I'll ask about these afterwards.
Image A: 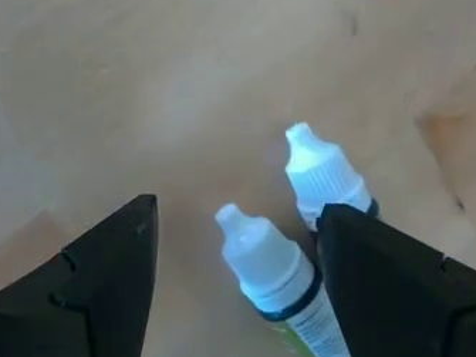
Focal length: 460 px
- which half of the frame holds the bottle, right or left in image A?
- right
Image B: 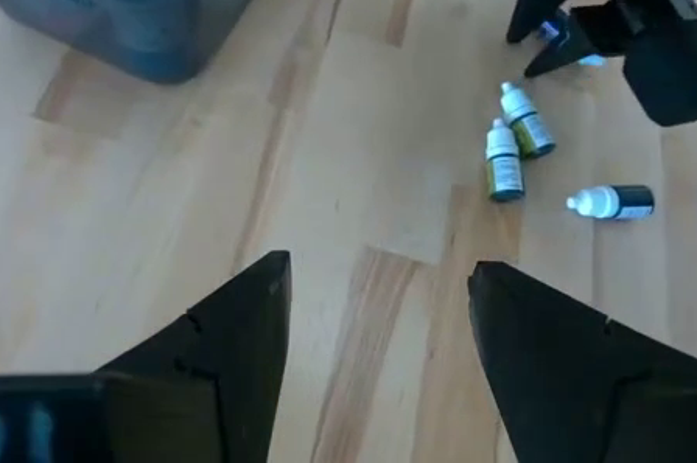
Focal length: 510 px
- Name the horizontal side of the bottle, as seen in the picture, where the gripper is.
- left
